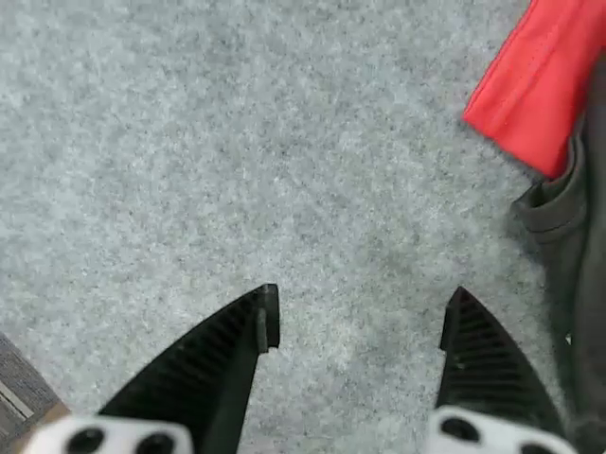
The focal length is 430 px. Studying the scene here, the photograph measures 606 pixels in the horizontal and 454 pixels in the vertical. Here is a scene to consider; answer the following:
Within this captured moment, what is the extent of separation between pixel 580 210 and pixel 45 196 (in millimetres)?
223

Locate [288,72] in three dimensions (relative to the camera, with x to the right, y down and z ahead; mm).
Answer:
(-2, -62, 177)

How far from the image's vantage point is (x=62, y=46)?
176 millimetres

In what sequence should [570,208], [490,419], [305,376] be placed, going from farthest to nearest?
1. [305,376]
2. [570,208]
3. [490,419]

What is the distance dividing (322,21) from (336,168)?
59 mm

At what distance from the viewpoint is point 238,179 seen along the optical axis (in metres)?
0.186

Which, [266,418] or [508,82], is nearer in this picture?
[508,82]

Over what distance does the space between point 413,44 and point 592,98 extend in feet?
0.229

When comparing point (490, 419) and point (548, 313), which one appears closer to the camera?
point (490, 419)

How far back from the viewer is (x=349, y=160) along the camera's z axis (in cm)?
18.3

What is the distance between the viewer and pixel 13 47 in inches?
6.95

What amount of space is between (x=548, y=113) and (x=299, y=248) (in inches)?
4.51

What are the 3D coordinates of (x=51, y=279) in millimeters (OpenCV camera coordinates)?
(-111, 25, 199)

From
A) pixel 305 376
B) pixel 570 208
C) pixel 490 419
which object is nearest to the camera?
pixel 490 419

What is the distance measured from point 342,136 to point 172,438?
137 mm

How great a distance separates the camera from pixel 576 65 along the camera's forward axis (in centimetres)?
16.7

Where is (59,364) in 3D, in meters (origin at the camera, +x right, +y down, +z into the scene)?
(-0.111, 0.067, 0.205)

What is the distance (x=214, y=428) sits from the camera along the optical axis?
0.265 ft

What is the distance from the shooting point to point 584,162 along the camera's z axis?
16.5cm

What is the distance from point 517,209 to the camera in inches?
7.10

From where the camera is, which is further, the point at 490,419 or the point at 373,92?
the point at 373,92

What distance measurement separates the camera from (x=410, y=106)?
0.178 m

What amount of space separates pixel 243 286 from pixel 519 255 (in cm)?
12.3
